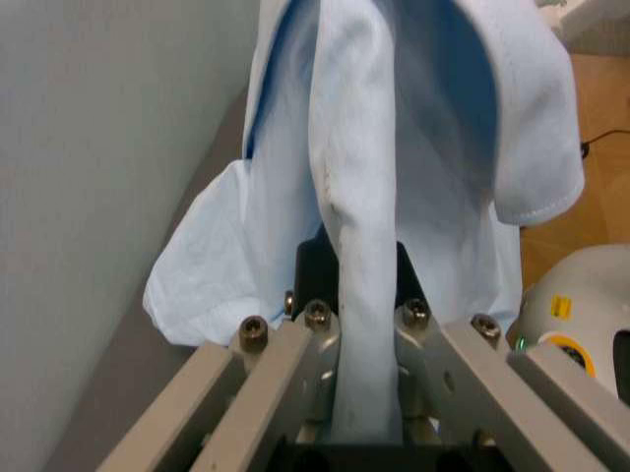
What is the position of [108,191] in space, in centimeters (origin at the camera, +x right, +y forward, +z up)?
(-33.8, 52.7, 5.9)

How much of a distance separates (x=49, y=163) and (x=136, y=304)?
21.4 cm

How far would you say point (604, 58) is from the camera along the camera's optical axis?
1.162 m

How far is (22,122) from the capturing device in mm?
417

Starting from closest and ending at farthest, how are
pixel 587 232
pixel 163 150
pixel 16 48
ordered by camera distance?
pixel 16 48 → pixel 163 150 → pixel 587 232

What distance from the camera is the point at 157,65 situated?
0.592 m

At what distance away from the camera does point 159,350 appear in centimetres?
50.4

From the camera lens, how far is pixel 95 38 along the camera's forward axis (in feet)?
1.613

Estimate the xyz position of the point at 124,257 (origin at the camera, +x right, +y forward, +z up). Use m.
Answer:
(-0.333, 0.563, -0.025)

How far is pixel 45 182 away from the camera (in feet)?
1.456

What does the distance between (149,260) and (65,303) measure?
150 millimetres

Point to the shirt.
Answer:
[358, 256]

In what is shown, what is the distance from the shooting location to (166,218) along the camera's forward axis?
0.642m

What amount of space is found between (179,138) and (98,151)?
17.0 centimetres

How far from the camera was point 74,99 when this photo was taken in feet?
1.539

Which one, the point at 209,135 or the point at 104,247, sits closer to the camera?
the point at 104,247

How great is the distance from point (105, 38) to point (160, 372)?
40.5 cm

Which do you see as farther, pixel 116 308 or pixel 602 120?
pixel 602 120
